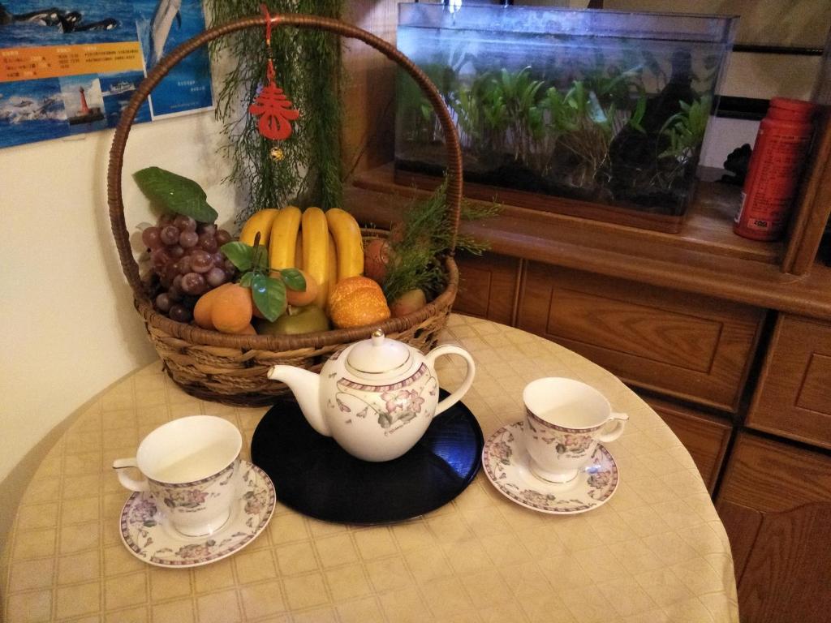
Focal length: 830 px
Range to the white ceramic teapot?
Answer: The range from the camera to the white ceramic teapot is 0.834 metres.
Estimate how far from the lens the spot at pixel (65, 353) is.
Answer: The z-distance from the camera to the spot at pixel (65, 353) is 1.017 metres.
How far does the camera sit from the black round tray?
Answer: From the viewpoint of this photo, the black round tray is 0.879 metres away.
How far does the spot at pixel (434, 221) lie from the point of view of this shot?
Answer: In this image, the depth of the spot at pixel (434, 221) is roughly 1.154 metres.
